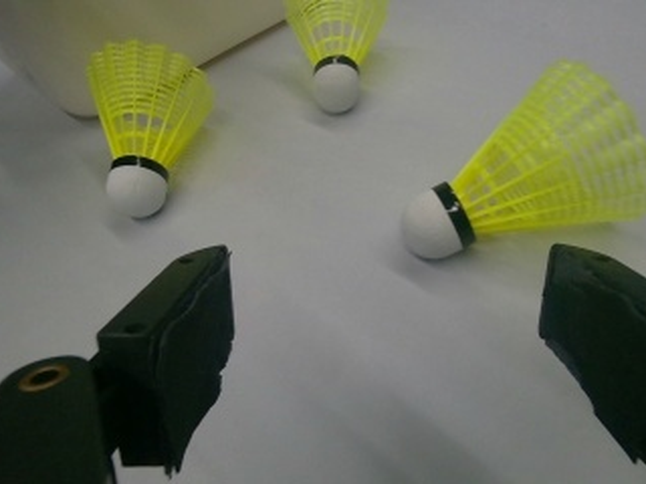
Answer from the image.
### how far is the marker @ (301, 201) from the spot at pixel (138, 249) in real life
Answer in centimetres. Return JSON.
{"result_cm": null}

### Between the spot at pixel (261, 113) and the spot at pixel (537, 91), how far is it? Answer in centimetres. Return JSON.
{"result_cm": 16.3}

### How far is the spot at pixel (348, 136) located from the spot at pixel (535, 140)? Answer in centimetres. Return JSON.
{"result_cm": 11.2}

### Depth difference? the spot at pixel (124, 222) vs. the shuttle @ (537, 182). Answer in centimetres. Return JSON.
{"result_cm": 7.9}

